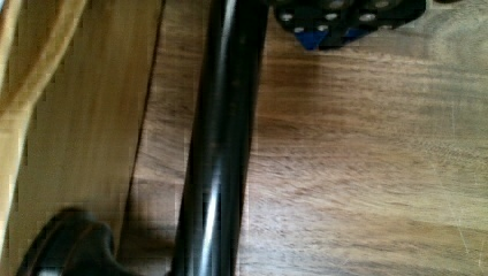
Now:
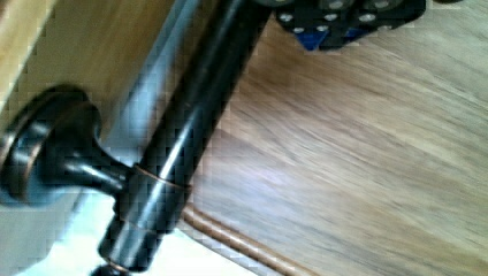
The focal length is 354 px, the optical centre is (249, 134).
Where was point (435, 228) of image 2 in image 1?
[357, 202]
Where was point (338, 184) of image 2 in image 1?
hidden
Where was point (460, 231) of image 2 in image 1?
[385, 197]
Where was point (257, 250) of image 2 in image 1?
out of view
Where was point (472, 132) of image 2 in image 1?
[363, 89]
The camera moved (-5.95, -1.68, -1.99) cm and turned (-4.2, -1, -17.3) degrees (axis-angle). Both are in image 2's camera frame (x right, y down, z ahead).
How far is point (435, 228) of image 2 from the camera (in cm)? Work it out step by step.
Same point in image 1: (357, 202)
Lens distortion: small
Without the rotation = (357, 202) rotated by (4.2, 1, 17.3) degrees = (341, 206)
Shift in x = 341 − 435 = -94 px
Pixels from centre = 341 − 249 = 92 px
Depth = (focal length × move right − pixels from centre × move ahead) / shift = (354 × (-5.95) − 92 × (-1.99)) / (-94) = (-2106.3 − (-183.08)) / (-94) = -1923.22 / (-94) = 20.5 cm
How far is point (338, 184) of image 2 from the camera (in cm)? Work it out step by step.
Same point in image 1: hidden, so can't triangulate
Estimated depth ≈ 20.7 cm
